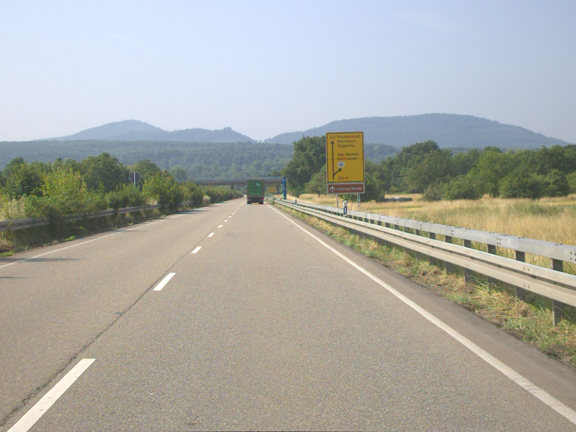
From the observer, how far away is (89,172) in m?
48.5

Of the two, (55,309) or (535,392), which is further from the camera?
(55,309)

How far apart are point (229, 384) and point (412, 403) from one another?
160 cm

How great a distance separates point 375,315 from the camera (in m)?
15.4

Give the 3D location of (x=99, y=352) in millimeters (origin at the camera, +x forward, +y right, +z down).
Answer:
(11739, -1801, 1292)

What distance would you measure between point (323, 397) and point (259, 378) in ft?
3.56

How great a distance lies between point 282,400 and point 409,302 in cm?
793

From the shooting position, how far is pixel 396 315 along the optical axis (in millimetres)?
15114

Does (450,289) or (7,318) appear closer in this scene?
(7,318)

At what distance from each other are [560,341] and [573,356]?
63cm

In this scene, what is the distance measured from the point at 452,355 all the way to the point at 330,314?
3.98 meters

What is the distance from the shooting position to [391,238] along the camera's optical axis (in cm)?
3400

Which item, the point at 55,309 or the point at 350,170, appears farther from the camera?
the point at 350,170

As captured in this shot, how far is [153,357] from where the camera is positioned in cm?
1139

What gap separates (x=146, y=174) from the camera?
255ft

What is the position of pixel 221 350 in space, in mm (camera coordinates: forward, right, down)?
(11858, -641, 1288)

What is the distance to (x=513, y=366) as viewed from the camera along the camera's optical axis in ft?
35.7

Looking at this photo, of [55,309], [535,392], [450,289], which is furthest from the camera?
[450,289]

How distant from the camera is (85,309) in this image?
631 inches

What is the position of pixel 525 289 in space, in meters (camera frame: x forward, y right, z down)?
(16.42, 3.15, 0.96)

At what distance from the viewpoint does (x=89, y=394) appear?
30.8 ft

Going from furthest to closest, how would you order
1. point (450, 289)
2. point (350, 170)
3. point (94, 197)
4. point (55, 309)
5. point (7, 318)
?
point (350, 170), point (94, 197), point (450, 289), point (55, 309), point (7, 318)

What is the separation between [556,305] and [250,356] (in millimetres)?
4563
